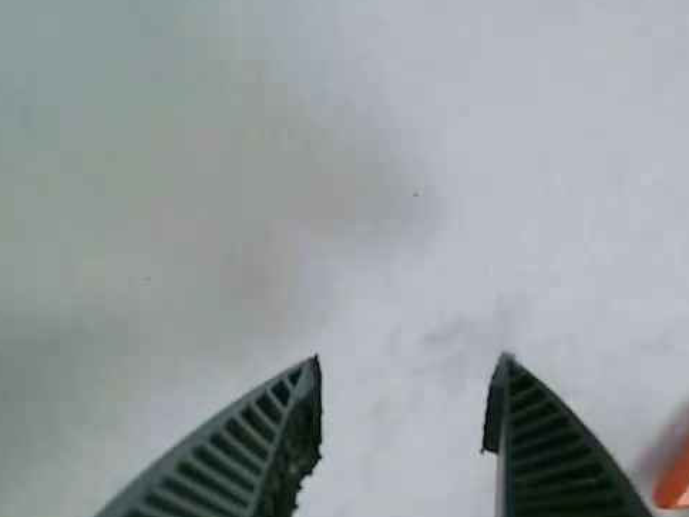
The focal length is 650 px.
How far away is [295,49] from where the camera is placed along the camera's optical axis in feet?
0.510

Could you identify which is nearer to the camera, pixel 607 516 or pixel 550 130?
pixel 607 516

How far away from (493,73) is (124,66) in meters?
0.089

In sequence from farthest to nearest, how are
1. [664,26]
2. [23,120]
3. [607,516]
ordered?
1. [664,26]
2. [23,120]
3. [607,516]

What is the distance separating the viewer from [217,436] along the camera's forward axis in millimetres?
101

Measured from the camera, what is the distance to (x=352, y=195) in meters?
0.158

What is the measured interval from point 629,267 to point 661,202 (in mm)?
19

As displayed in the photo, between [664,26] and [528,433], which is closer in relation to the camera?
[528,433]

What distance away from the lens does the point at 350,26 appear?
6.21 inches

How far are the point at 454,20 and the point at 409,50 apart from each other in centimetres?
1.4

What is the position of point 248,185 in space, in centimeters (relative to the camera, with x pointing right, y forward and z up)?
(-2.3, 15.4, 1.7)

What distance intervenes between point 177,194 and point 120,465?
0.064 m

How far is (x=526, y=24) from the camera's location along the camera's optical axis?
0.543 ft

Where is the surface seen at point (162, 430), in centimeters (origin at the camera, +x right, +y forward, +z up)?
(-4.2, 15.1, -4.0)

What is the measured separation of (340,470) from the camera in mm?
157

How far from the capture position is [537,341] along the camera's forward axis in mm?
167

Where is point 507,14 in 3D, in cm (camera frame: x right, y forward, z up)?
(4.1, 16.5, 6.2)

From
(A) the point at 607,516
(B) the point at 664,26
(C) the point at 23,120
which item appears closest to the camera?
(A) the point at 607,516

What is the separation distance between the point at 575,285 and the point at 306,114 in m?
0.082

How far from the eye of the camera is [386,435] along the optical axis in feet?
0.523

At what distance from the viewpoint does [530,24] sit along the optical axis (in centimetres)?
16.6

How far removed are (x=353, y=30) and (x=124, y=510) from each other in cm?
11.8

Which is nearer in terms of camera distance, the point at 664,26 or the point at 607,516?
the point at 607,516
